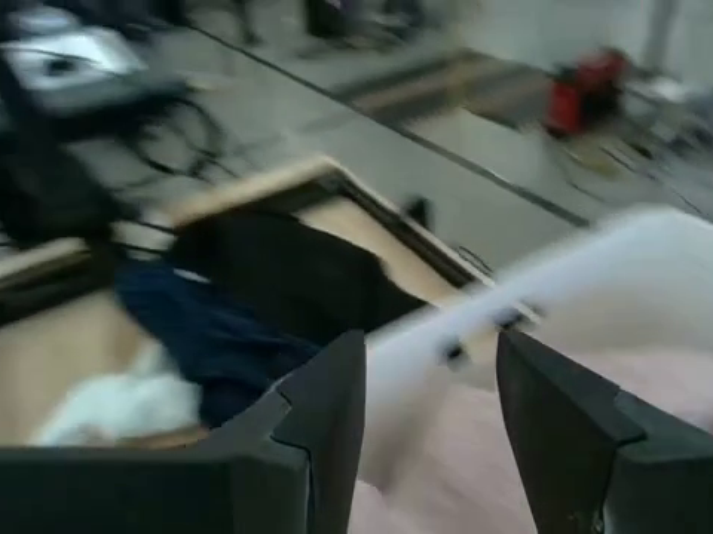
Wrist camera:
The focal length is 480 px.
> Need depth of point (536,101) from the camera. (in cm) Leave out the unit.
315.8
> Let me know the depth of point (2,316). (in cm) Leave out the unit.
64.5
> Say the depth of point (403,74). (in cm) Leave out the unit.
381.5
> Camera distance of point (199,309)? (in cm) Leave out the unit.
48.9
